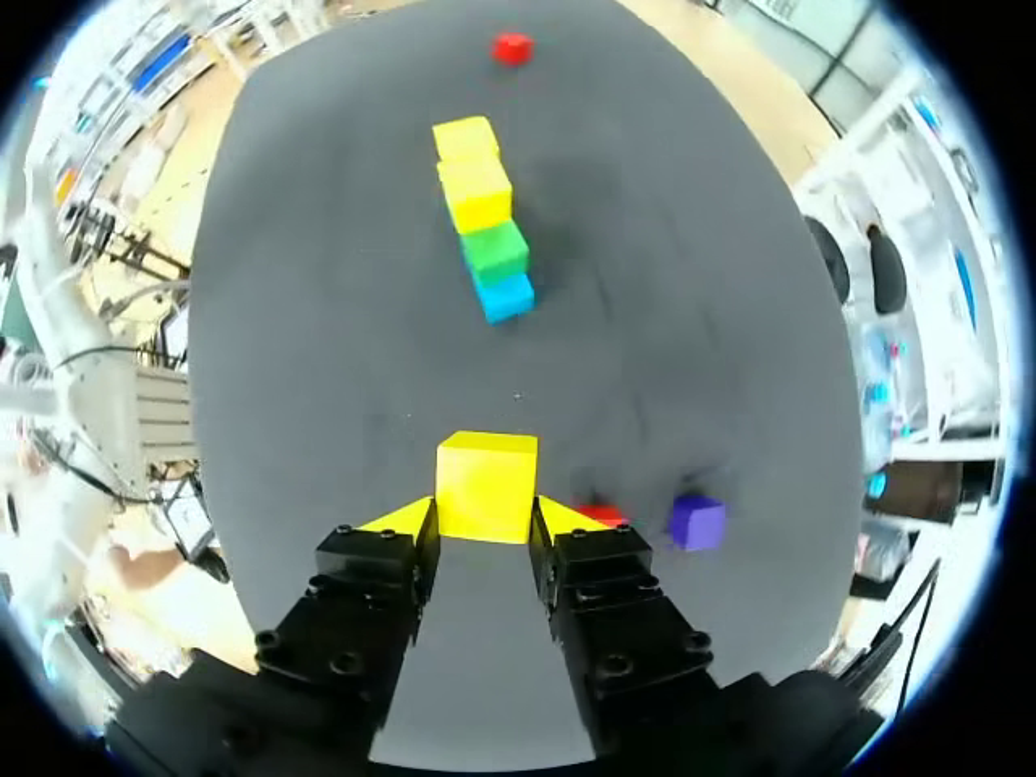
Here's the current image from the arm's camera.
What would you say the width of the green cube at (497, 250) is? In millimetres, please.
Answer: It's about 32 mm across.
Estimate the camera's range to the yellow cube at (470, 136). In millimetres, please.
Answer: Maybe 153 mm.
